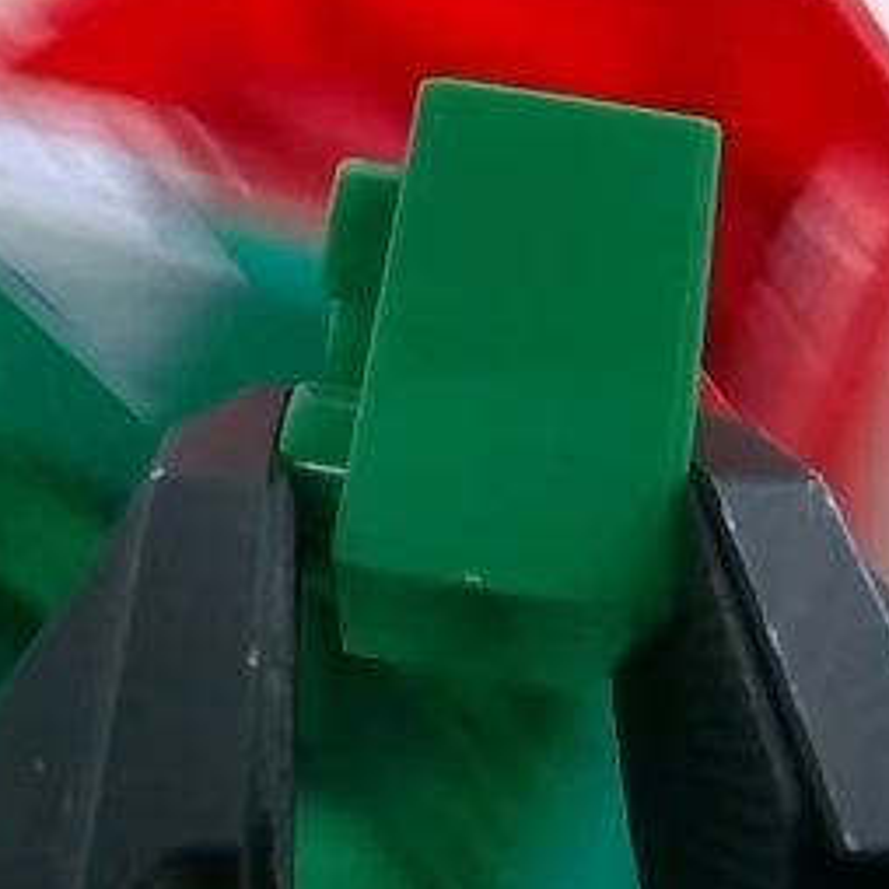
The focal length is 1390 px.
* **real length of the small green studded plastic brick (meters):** 0.038
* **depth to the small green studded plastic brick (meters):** 0.082
